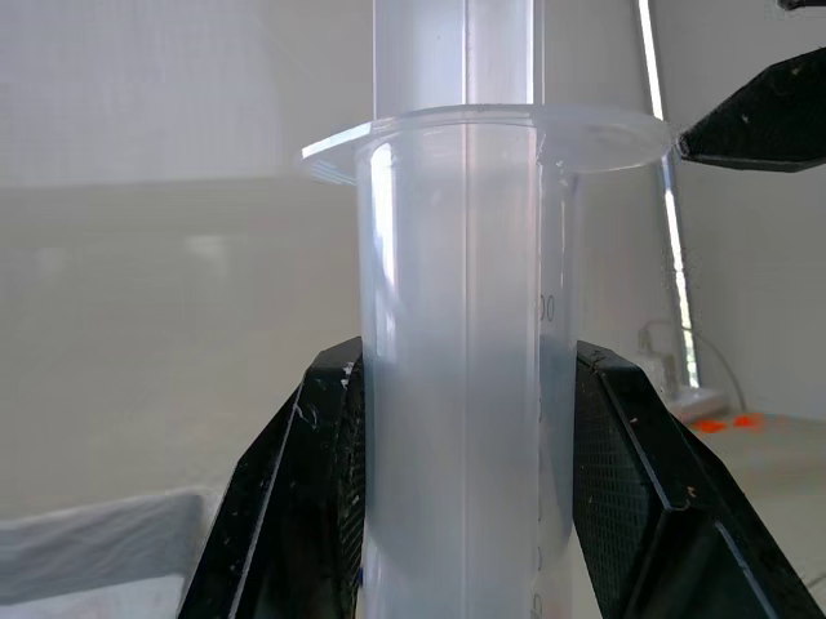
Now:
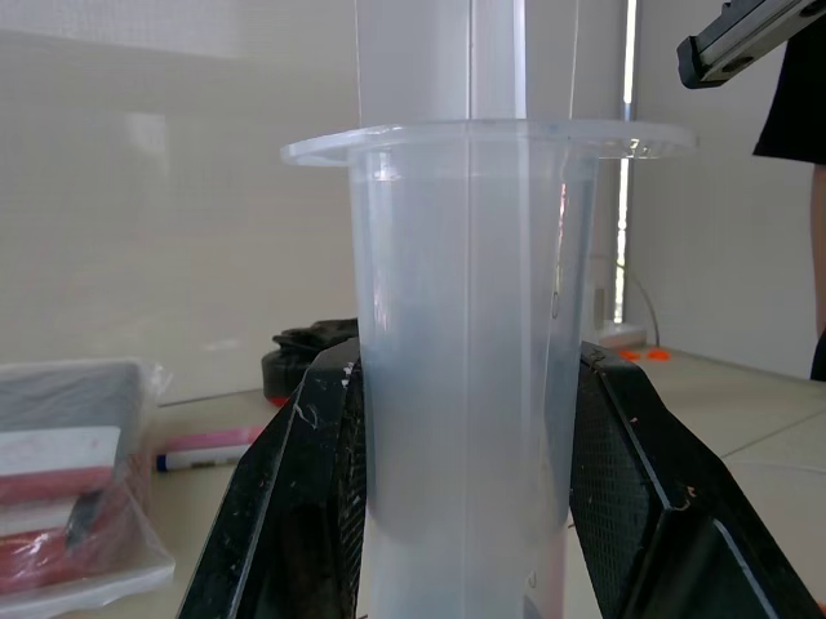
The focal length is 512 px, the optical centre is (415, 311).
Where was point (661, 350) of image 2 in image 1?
[748, 415]
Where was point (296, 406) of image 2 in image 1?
on the gripper
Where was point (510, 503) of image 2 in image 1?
moved
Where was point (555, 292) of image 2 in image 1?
moved
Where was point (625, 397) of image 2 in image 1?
on the gripper
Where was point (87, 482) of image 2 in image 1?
out of view
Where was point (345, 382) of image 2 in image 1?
on the gripper
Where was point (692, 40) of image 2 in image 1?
moved
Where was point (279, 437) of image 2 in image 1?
on the gripper
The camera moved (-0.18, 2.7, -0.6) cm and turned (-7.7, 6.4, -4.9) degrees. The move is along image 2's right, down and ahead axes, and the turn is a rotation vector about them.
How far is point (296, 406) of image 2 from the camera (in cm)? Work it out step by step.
Same point in image 1: it moves with the camera, so can't triangulate
Depth by eye ≈ 7.2 cm
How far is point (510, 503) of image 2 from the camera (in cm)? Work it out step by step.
Same point in image 1: it moved, so can't triangulate
Depth by eye ≈ 7.9 cm
